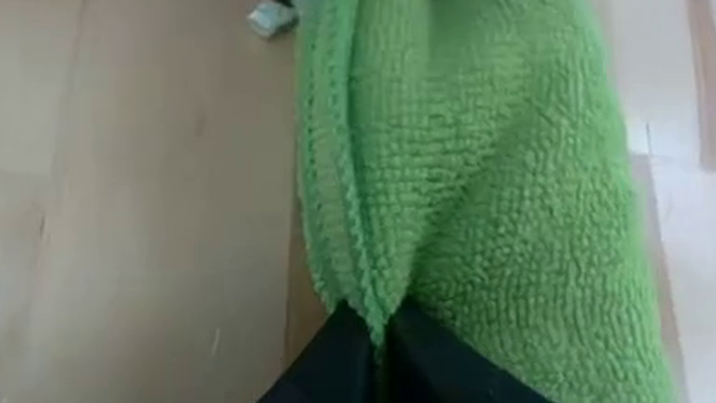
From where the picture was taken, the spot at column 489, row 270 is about 104 mm away.
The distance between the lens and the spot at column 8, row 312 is 85 mm.
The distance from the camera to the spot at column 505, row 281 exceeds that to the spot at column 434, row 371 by 28 mm.
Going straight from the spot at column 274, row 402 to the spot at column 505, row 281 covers 52 mm.
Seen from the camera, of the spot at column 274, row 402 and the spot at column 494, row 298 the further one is the spot at column 494, row 298.
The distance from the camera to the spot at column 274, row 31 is 113 mm.
